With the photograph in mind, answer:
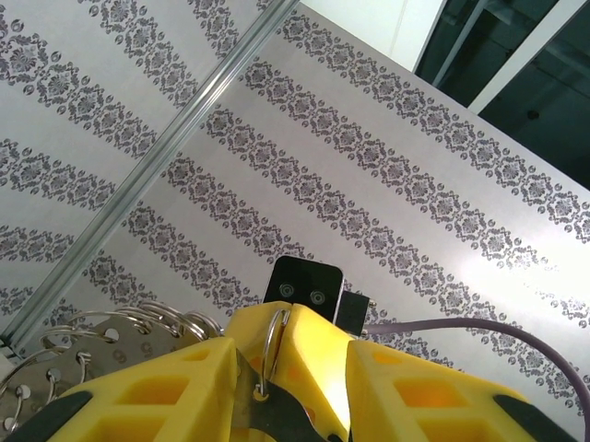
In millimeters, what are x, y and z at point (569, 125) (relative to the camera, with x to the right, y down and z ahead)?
(2033, -714, 2599)

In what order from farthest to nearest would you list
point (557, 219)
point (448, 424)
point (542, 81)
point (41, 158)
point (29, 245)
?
point (542, 81) → point (557, 219) → point (29, 245) → point (41, 158) → point (448, 424)

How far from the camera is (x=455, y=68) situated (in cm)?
283.8

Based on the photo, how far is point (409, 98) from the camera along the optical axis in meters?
0.746

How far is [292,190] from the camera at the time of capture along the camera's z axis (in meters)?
0.751

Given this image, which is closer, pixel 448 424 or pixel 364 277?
pixel 448 424

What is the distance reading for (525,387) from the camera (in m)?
0.668

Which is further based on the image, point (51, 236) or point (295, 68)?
point (295, 68)

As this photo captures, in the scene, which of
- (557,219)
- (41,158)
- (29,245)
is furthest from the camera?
(557,219)

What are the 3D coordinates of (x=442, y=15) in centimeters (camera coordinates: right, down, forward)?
(106.9, -144.9, 248.7)

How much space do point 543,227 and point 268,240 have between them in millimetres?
536

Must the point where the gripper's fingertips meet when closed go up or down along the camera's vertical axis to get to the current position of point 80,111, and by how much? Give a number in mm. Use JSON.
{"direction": "up", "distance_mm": 209}

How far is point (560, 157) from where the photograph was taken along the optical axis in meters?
2.900

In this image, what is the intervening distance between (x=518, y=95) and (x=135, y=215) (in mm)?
2947

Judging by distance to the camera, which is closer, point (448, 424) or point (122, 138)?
point (448, 424)

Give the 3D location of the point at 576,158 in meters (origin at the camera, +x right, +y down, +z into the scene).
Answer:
(2.250, -0.510, 2.803)

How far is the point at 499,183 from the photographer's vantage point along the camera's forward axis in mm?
710

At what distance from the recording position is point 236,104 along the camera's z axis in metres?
0.785

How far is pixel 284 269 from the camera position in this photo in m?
0.211

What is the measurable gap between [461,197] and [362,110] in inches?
10.49

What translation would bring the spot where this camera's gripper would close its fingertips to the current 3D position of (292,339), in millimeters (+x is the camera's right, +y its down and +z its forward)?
(0, -1, 10)

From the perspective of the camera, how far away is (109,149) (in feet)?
2.177

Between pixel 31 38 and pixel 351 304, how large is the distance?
0.496 metres

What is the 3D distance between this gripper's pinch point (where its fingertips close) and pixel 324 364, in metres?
0.021

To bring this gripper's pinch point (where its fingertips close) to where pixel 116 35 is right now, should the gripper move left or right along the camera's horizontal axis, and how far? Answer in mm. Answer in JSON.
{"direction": "left", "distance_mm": 254}

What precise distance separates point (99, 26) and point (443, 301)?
73.2 cm

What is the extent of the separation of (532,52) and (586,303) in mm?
1709
